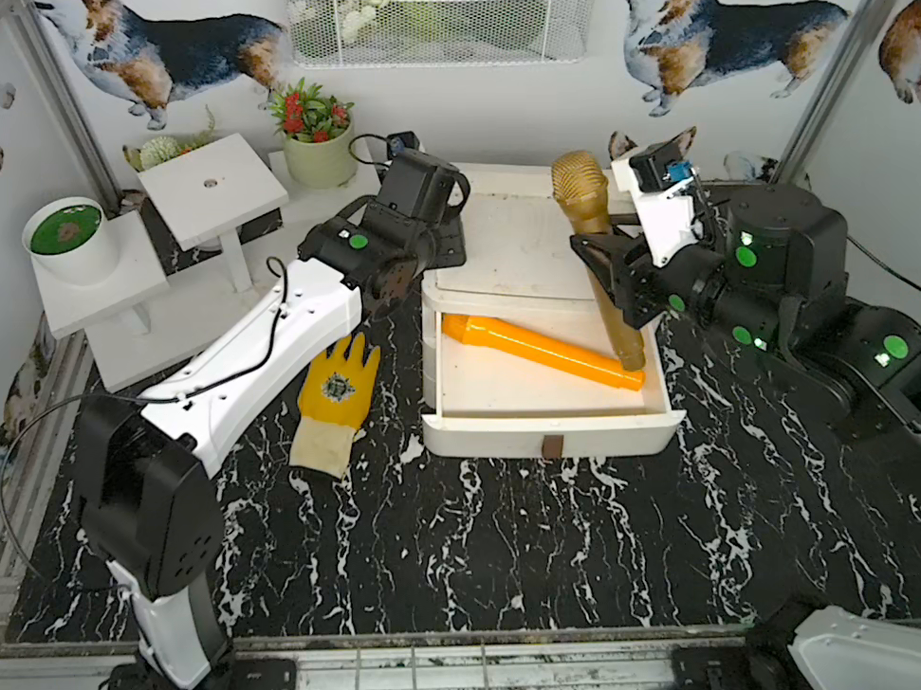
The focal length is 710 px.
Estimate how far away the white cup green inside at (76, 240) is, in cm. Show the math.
Opposite edges: (46, 269), (105, 210)
Actual size ≈ 9.7 cm
Size in the image = √((105 − 46)² + (269 − 210)²) = 83 px
Depth = focal length × actual size / size in the image = 710 × 9.7 / 83 = 83.0 cm
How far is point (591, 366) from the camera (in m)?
0.793
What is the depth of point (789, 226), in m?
0.454
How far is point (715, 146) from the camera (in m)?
1.224
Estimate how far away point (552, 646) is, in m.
0.795
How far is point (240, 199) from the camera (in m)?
0.919
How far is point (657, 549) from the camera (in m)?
0.858
